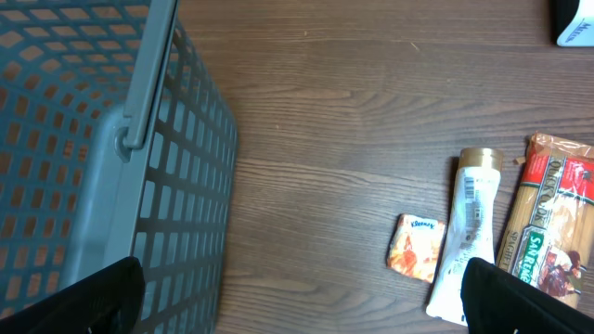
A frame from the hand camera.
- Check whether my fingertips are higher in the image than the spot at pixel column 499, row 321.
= yes
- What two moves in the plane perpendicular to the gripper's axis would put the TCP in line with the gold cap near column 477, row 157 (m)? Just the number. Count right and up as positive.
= [0.218, -0.076]
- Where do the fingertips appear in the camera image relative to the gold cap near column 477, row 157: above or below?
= below
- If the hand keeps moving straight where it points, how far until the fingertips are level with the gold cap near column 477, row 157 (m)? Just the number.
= 0.262
